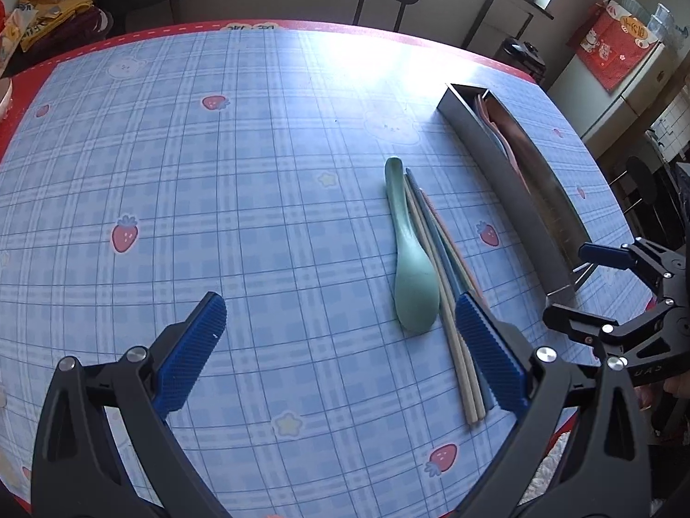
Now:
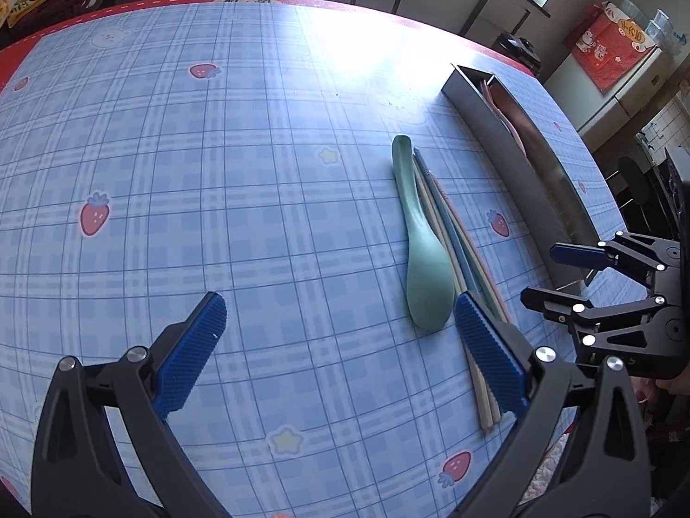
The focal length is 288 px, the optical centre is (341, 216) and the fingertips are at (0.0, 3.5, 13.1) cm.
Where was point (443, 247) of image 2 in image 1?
[430, 258]
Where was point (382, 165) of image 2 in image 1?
[376, 185]
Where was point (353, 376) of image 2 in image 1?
[346, 370]
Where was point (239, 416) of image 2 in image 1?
[249, 402]
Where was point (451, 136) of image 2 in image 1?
[444, 153]
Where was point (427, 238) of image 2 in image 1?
[414, 251]
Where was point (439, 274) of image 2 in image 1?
[424, 283]
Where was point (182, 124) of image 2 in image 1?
[198, 154]
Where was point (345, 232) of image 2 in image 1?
[341, 247]
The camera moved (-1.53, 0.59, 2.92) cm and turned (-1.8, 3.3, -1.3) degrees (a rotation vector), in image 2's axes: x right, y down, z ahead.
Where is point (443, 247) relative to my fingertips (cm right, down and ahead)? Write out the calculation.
In image 1: (430, 258)
Lens distortion: small
Corrected for the turn = (430, 258) rotated by (1.8, -3.3, 1.3) degrees = (411, 250)
Shift in x = 411 - 443 = -32 px
Pixels from centre = 411 - 341 = 70 px
Depth = (focal length × move right - pixels from centre × move ahead) / shift = (288 × (-1.53) - 70 × 2.92) / (-32) = (-440.64 - 204.4) / (-32) = -645.04 / (-32) = 20.2 cm
Right of the camera ≈ 7.6 cm
Down from the camera ≈ 2.3 cm
Offset = (right, down, depth) - fingertips = (7.6, 2.3, 20.2) - (0.0, 3.5, 13.1) = (7.6, -1.2, 7.1) cm
Is that point where the fingertips would close? no
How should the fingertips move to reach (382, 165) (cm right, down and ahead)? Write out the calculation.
In image 1: (376, 185)
Lens distortion: small
Corrected for the turn = (376, 185) rotated by (1.8, -3.3, 1.3) degrees = (360, 177)
Shift in x = 360 - 382 = -22 px
Pixels from centre = 360 - 341 = 19 px
Depth = (focal length × move right - pixels from centre × move ahead) / shift = (288 × (-1.53) - 19 × 2.92) / (-22) = (-440.64 - 55.48) / (-22) = -496.12 / (-22) = 22.6 cm
Right of the camera = (x - centre x) × depth / focal length = (382 - 341) × 22.6 / 288 = 3.2 cm
Down from the camera = (y - centre y) × depth / focal length = (165 - 216) × 22.6 / 288 = -4.0 cm
Offset = (right, down, depth) - fingertips = (3.2, -4.0, 22.6) - (0.0, 3.5, 13.1) = (3.2, -7.5, 9.5) cm
Is that point where the fingertips would close? no
